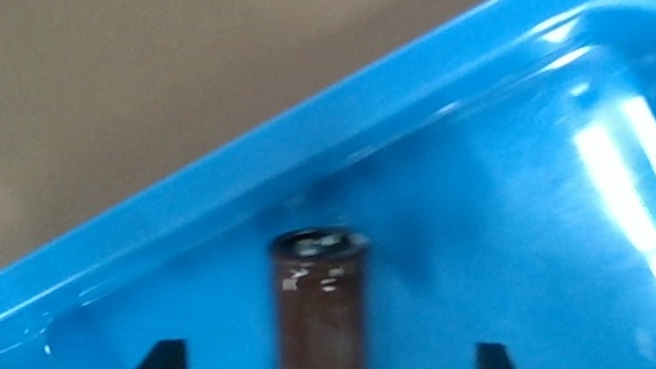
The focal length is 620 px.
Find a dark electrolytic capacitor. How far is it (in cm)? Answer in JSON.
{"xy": [316, 262], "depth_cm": 16.9}
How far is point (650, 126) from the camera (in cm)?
17.6
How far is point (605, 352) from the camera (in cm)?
19.2
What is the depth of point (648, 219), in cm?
18.2
